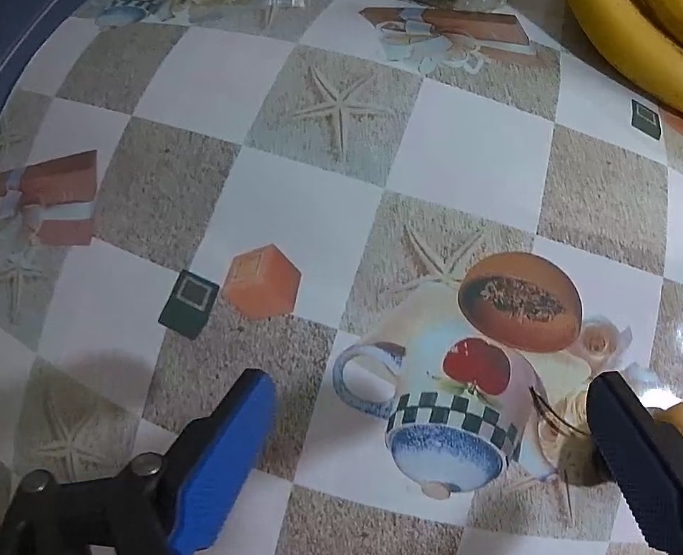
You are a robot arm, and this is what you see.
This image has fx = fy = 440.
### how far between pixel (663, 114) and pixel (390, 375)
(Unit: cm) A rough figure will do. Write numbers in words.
Twenty-one centimetres.

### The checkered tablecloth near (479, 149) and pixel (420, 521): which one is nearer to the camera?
Pixel (420, 521).

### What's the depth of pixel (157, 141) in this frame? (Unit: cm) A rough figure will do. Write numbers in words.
Nineteen centimetres.

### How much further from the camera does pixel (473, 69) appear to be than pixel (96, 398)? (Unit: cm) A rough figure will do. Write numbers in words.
Three centimetres.

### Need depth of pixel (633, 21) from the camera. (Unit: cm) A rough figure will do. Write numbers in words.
Seventeen centimetres.

